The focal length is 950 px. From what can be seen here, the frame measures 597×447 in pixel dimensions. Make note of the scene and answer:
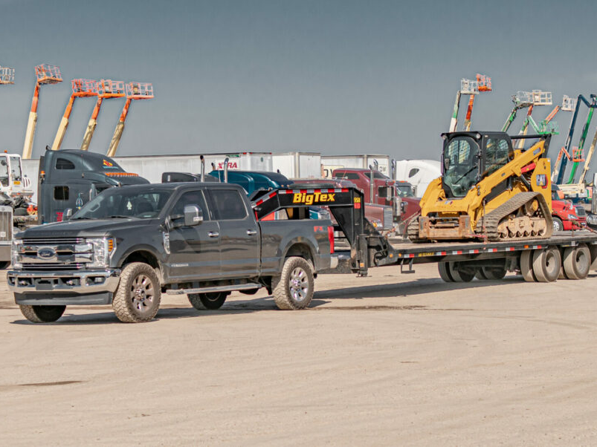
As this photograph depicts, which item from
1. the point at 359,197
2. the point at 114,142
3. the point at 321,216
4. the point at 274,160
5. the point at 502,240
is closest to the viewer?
the point at 359,197

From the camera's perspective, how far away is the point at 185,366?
9628 millimetres

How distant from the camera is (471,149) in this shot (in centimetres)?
2062

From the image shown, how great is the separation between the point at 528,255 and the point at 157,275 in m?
10.2

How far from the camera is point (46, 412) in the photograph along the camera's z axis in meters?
7.48

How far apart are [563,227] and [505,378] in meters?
25.9

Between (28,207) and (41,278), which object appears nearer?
(41,278)

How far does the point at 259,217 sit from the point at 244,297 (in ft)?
9.11

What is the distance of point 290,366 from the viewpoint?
9.59 metres

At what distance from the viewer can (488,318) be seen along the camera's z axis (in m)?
13.9

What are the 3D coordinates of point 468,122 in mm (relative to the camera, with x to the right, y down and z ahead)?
(14217, -8512, 79229)

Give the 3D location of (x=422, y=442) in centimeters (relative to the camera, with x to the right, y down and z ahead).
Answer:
(84, 149, 642)

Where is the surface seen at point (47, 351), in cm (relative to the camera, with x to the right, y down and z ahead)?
(-284, 145, 1076)

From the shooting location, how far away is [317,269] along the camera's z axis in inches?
637

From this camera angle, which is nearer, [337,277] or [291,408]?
[291,408]

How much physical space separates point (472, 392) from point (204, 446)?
2.79 m

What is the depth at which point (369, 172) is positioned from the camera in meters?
41.4

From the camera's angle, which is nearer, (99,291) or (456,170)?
(99,291)

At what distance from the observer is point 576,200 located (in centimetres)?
6266

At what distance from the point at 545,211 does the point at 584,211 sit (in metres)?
25.1

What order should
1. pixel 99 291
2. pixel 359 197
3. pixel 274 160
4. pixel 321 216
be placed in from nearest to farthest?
pixel 99 291, pixel 359 197, pixel 321 216, pixel 274 160

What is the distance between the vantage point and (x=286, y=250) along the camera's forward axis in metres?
15.6

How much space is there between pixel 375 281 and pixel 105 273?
35.4 ft
